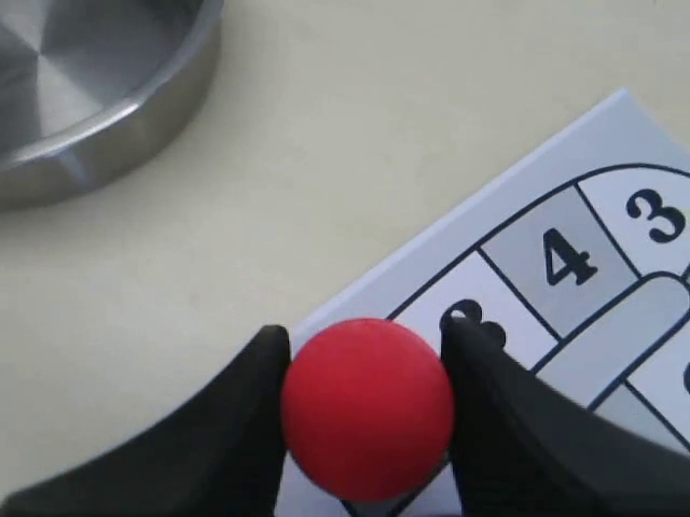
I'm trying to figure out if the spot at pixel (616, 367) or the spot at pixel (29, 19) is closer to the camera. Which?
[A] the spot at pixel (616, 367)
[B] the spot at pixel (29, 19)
A
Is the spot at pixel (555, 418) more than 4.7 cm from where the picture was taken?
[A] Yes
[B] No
A
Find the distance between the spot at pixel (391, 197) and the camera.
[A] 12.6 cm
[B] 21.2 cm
B
